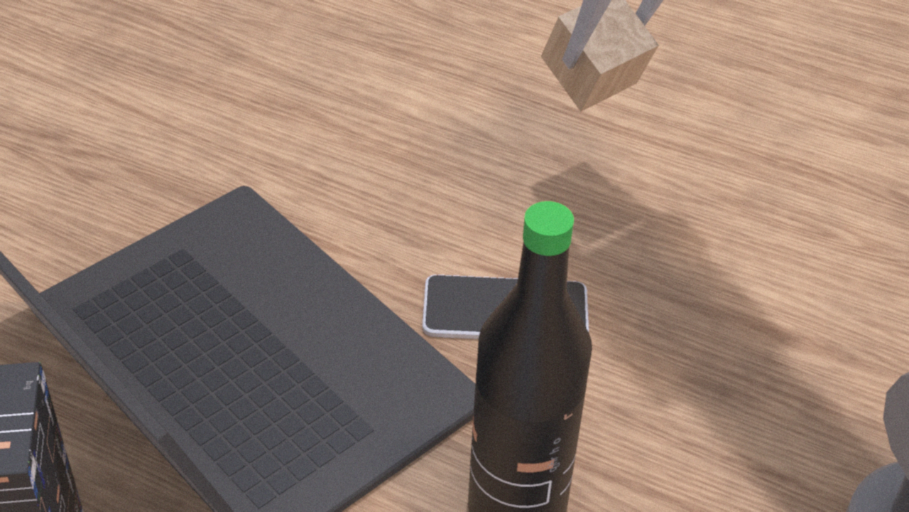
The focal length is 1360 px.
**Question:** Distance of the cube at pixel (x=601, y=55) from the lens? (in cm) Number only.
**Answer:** 113.5

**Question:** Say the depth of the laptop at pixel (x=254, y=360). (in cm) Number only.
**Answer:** 111.3

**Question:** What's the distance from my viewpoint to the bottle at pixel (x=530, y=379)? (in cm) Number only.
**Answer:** 87.8

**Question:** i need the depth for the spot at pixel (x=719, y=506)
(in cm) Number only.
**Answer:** 104.2

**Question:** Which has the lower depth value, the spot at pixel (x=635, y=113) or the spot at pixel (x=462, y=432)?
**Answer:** spot at pixel (x=462, y=432)

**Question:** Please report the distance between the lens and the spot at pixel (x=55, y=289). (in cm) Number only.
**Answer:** 116.3

